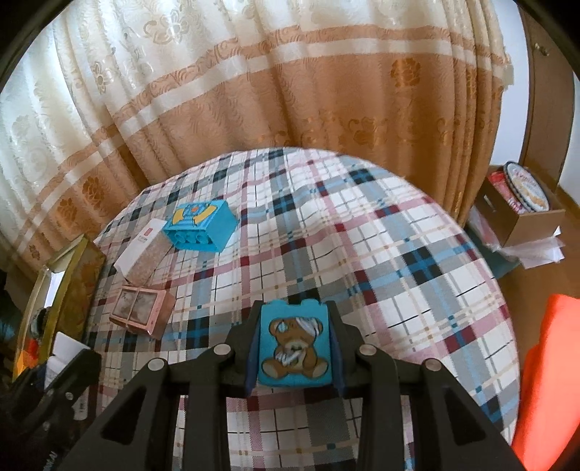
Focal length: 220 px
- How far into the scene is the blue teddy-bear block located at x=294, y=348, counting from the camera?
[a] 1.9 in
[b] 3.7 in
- [b] 3.7 in
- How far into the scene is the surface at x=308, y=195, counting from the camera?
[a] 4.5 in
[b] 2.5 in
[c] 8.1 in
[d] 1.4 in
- [c] 8.1 in
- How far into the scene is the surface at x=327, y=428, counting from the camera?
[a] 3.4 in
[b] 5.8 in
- [a] 3.4 in
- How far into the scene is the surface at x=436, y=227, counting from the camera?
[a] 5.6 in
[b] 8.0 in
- [a] 5.6 in
